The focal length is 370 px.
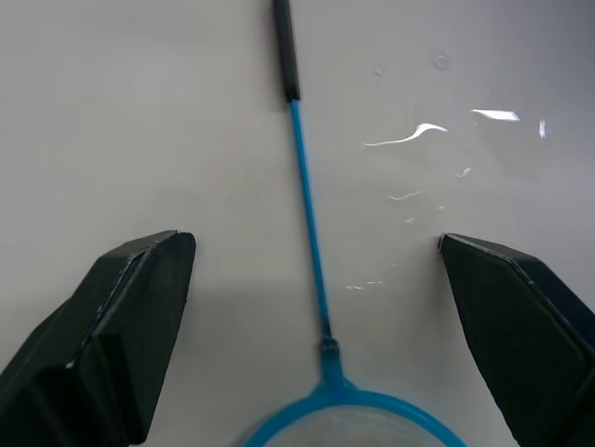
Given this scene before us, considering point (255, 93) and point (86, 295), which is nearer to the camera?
point (86, 295)

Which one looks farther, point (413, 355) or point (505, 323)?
point (413, 355)

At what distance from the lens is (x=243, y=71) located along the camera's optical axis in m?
0.103

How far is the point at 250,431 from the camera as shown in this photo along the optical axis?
0.096m

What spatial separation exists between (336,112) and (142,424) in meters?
0.088

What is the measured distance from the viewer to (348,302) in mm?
102

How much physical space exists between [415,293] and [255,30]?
0.086m

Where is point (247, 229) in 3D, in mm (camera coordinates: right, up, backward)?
(-14, -2, -101)

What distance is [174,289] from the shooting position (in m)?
0.084

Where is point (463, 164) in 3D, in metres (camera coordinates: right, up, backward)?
(0.049, 0.017, -0.109)

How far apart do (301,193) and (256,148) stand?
0.018 metres

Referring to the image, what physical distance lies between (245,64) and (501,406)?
10.3 centimetres

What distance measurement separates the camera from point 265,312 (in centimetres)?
10.0

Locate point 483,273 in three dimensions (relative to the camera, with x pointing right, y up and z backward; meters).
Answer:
(0.041, -0.011, -0.081)

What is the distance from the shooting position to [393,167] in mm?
107

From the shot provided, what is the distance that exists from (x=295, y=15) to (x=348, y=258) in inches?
2.79

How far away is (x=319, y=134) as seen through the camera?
0.105m

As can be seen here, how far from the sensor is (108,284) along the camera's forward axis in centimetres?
6.3

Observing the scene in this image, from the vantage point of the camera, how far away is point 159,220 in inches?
3.94
